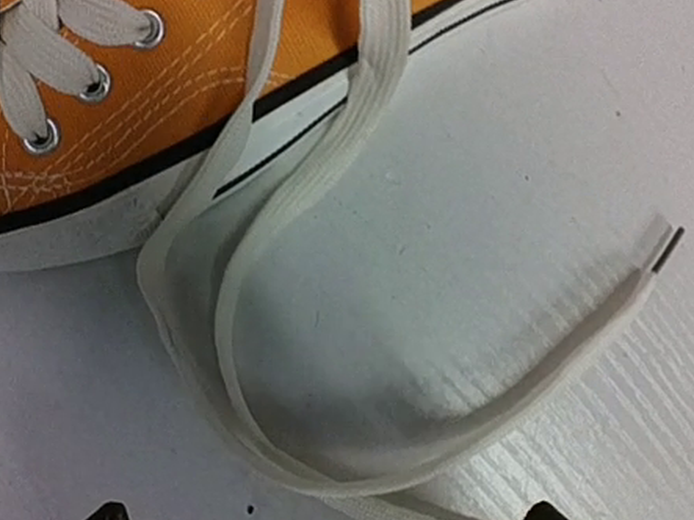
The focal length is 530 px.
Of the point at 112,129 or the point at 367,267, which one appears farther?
the point at 367,267

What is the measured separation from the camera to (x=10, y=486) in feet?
0.436

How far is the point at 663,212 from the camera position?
0.465 ft

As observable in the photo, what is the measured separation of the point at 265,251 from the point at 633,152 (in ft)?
0.370

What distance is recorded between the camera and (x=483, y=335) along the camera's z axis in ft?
0.453

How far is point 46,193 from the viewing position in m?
0.108

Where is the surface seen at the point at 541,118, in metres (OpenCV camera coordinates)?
(0.057, -0.041, 0.145)

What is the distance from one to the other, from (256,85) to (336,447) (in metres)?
0.092

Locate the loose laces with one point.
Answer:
(315, 481)

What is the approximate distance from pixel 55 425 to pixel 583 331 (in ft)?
0.505

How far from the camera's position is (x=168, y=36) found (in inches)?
3.95

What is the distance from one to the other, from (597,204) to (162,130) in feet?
0.386

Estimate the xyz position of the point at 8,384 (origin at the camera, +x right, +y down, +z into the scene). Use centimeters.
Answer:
(-10.2, 3.8, 13.7)

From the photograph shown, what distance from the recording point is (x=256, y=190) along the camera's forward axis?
14.2cm

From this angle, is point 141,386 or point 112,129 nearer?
point 112,129

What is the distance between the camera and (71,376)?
137 mm

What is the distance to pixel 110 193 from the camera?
0.368 ft
